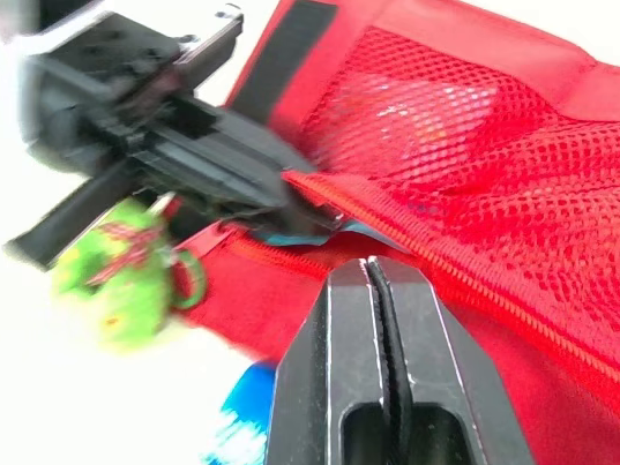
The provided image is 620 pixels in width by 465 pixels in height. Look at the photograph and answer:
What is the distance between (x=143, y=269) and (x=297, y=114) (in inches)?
3.44

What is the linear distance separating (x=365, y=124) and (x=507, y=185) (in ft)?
0.196

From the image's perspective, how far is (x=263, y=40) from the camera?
214 millimetres

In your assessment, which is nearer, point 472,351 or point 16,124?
point 472,351

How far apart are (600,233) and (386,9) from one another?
0.462 feet

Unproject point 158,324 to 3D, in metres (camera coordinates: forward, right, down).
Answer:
(0.174, -0.058, 0.036)

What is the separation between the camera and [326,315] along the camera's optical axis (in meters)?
0.070

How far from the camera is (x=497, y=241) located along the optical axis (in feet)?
0.448

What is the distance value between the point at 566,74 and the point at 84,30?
0.176 meters

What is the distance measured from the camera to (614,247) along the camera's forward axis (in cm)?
12.6

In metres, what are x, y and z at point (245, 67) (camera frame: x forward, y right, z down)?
(0.210, -0.030, -0.076)

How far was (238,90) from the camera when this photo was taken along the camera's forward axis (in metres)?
0.204

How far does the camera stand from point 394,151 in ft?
0.558

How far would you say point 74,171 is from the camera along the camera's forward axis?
0.501 ft

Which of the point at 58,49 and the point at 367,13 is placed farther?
the point at 367,13

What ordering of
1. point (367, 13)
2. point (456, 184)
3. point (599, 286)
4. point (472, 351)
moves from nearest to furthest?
point (472, 351), point (599, 286), point (456, 184), point (367, 13)

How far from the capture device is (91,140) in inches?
5.82

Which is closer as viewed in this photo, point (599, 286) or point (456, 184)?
point (599, 286)

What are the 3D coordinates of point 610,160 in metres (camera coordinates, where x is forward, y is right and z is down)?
(0.148, 0.101, -0.024)

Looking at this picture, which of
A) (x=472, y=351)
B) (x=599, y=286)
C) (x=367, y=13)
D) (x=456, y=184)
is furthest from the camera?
(x=367, y=13)

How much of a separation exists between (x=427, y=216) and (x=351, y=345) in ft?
0.304

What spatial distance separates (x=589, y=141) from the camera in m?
0.153
